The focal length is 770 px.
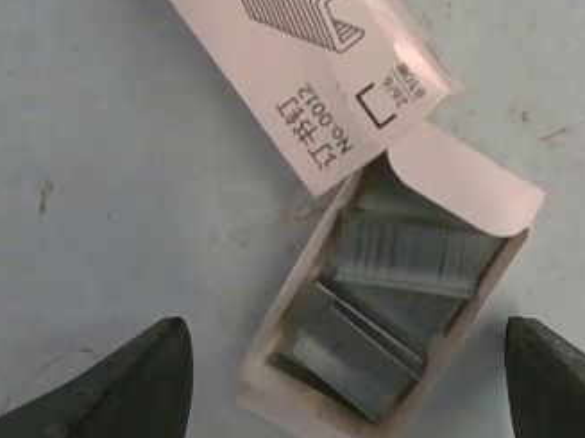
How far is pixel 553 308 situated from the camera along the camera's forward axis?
0.15m

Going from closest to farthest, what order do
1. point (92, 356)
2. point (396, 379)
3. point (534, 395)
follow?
point (534, 395), point (396, 379), point (92, 356)

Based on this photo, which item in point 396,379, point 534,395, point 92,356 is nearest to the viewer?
point 534,395

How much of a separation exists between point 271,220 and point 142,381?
50 mm

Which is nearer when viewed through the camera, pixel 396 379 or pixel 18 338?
pixel 396 379

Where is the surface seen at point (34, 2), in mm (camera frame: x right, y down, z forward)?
(-50, -42, 155)

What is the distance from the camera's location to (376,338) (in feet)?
0.48

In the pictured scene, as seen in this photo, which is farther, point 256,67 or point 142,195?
point 142,195

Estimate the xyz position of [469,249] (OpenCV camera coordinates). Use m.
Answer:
(0.033, 0.006, 0.139)

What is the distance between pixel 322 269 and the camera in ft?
0.49

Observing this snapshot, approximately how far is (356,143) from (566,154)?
0.137 feet

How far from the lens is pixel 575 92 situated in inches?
5.40

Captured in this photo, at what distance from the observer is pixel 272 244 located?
15.6 cm

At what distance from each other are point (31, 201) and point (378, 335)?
77 mm

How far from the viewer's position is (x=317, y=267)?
0.15 m

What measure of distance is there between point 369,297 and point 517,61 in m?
0.05

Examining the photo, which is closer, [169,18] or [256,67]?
[256,67]

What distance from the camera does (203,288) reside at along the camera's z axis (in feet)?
0.53

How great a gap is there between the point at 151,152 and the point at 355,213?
4.4 cm

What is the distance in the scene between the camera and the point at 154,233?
0.16 m

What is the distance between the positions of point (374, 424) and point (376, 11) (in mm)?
79

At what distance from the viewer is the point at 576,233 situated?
0.14 m

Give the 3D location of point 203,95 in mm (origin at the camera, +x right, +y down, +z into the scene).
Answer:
(-17, -24, 152)
